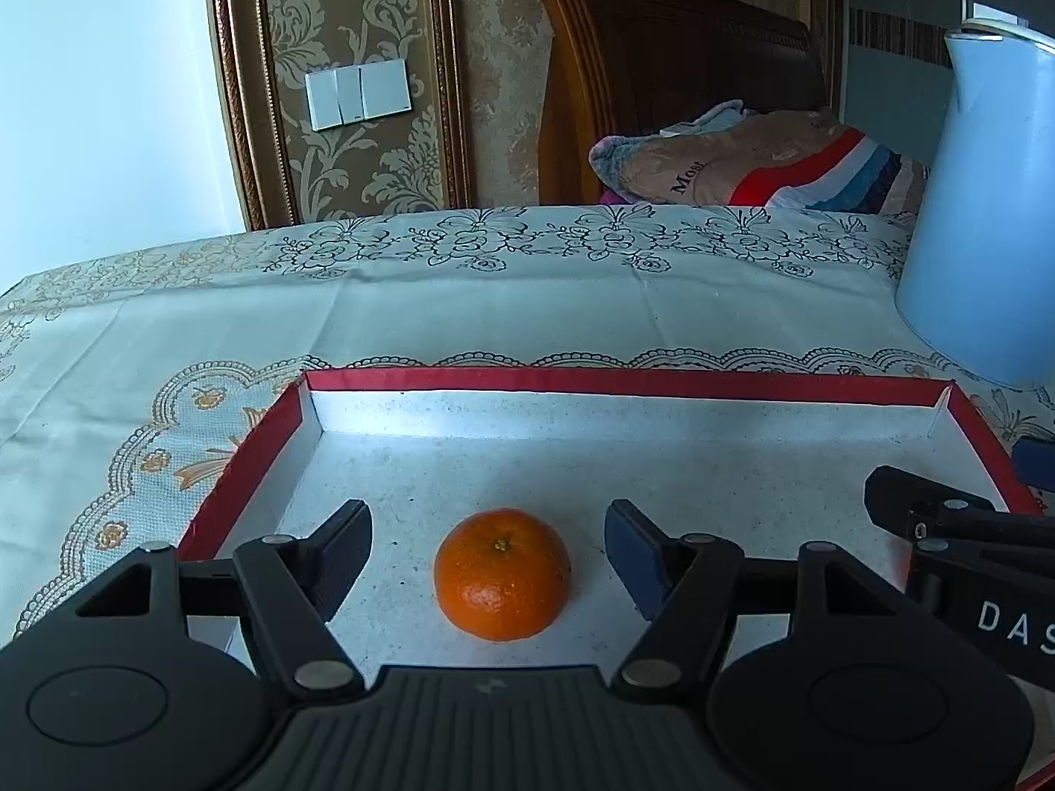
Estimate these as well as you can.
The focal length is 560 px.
> How much is the width of the orange? (Unit: centimeters) Digits only.
4.3
> What's the camera's distance to the orange? (Unit: centimeters) Digits only.
15.5
> Which of the folded blanket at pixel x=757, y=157 or the patterned tablecloth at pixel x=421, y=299 is the shorter distance from the camera?
patterned tablecloth
> Calculate the distance from the patterned tablecloth to the folded blanket. (Unit: centimeters) Digits only.
98.2
